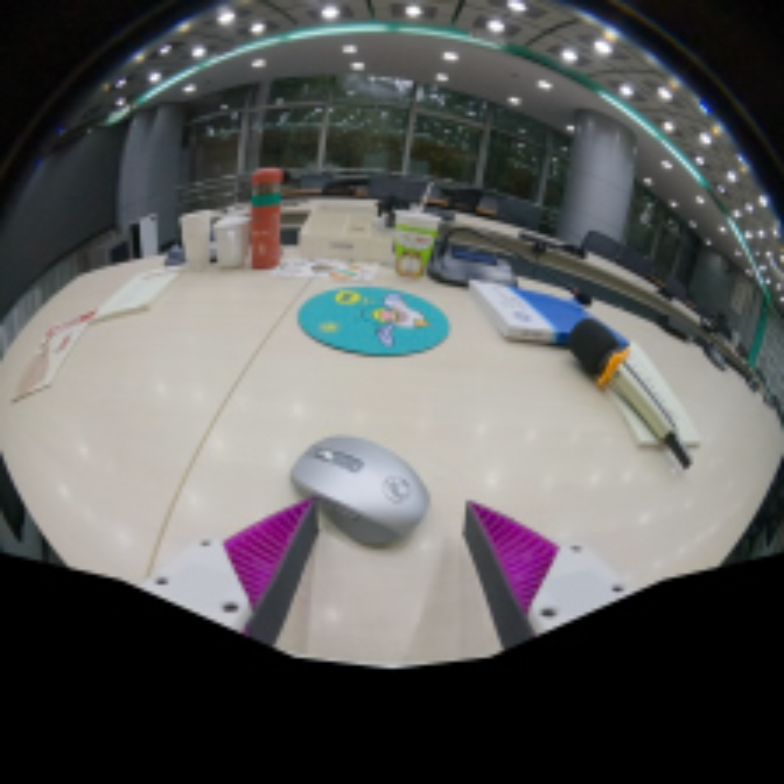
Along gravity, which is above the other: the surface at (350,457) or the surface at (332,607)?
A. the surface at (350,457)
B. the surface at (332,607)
A

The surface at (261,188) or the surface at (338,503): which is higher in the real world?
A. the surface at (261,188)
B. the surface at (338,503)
A

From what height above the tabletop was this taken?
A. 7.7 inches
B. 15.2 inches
A

